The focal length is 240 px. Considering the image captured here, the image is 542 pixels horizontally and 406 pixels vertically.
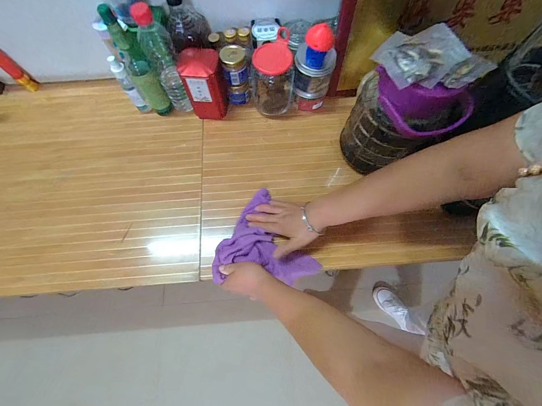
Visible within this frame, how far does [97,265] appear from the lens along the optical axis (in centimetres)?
50.8

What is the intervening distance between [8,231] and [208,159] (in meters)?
0.455

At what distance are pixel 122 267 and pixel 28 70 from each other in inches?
22.72

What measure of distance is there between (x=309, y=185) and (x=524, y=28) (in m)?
0.566

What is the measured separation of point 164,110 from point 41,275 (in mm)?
446

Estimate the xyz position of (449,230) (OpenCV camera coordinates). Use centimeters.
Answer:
(38.4, 6.0, 52.8)

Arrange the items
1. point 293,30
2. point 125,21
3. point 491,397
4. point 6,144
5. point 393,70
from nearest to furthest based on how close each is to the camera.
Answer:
point 491,397 < point 393,70 < point 125,21 < point 293,30 < point 6,144

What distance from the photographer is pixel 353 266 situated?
0.507 meters

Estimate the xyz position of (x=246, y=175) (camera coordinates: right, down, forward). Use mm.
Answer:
(-58, -64, 575)

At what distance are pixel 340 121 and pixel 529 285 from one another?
514mm

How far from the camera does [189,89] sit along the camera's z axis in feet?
1.735

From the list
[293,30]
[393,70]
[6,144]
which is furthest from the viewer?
[6,144]

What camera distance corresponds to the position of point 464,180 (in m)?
0.309

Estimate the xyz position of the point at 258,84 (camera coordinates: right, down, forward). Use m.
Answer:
(-0.030, -0.284, 0.585)

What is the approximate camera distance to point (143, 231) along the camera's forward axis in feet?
1.741

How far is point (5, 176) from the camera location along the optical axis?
0.573 metres

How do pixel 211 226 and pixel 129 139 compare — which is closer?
pixel 211 226

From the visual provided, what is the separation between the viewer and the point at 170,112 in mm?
626

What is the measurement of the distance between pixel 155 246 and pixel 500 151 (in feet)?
1.902

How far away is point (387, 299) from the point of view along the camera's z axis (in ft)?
3.816

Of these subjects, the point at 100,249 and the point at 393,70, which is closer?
the point at 393,70

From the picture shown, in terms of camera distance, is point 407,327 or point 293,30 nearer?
point 293,30

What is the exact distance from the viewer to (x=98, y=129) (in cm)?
61.2
